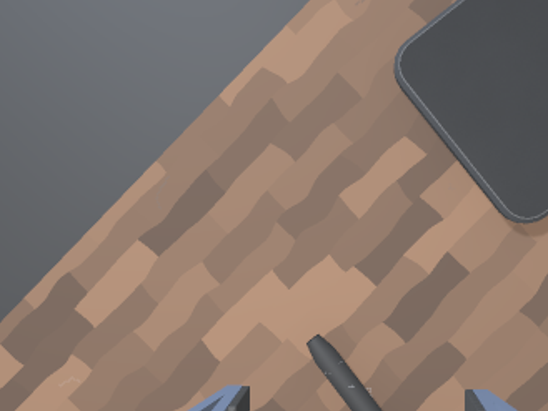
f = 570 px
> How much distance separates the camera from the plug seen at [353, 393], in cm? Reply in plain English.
The depth of the plug seen at [353, 393] is 19.3 cm.
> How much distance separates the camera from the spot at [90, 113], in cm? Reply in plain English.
The depth of the spot at [90, 113] is 22.2 cm.
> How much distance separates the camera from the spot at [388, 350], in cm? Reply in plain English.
The depth of the spot at [388, 350] is 19.9 cm.
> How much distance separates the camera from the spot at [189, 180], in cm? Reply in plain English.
The depth of the spot at [189, 180] is 21.4 cm.
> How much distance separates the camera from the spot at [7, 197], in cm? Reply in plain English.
The depth of the spot at [7, 197] is 22.7 cm.
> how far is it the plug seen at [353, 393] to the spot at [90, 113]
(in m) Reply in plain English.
As the crow flies, the plug seen at [353, 393] to the spot at [90, 113] is 0.137 m.
